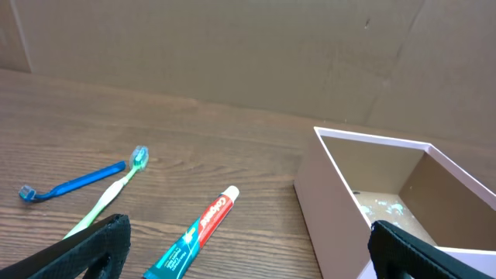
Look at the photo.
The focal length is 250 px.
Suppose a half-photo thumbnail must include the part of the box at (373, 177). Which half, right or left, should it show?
right

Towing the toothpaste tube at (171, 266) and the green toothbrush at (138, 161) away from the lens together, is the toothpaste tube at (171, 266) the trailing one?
yes

